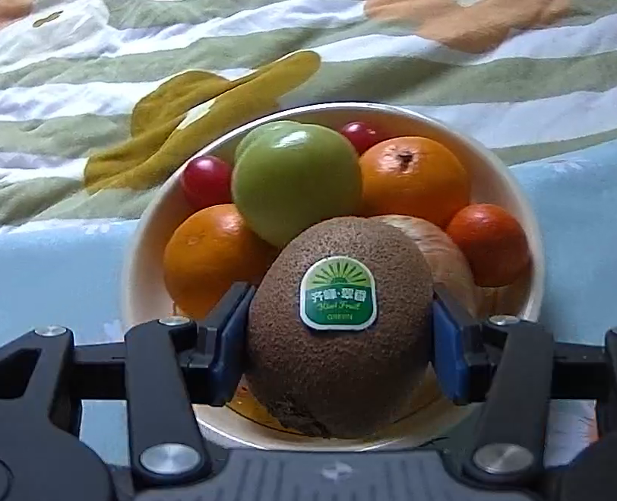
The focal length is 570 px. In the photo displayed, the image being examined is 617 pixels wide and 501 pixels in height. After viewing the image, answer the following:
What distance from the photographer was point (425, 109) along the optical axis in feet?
2.026

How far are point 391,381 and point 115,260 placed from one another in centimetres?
24.6

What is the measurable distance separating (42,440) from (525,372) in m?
0.068

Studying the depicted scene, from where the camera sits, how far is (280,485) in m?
0.059

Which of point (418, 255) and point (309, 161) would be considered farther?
point (309, 161)

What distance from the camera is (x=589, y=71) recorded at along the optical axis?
60.0cm

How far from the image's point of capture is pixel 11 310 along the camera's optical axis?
1.036ft

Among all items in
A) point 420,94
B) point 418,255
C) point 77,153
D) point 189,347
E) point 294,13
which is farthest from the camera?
point 294,13

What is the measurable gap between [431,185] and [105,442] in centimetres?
20.3

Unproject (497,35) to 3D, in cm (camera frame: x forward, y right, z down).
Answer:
(66.2, 24.3, -27.2)

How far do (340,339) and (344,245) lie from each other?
0.024m

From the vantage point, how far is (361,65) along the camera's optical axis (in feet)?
2.097

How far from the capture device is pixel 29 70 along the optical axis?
812mm

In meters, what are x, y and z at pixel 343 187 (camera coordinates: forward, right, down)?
(0.234, 0.014, -0.026)

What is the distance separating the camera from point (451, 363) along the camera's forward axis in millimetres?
105

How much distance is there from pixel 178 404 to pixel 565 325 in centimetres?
23.2

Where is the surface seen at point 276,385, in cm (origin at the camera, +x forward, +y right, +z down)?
(12.3, -0.7, 3.0)

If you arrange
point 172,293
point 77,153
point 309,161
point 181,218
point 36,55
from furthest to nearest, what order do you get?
point 36,55, point 77,153, point 181,218, point 172,293, point 309,161

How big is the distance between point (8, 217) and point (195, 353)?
24.49 inches

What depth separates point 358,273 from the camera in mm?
126

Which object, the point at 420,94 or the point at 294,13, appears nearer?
the point at 420,94

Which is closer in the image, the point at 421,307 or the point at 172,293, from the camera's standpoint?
the point at 421,307

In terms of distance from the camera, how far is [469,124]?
0.593 m
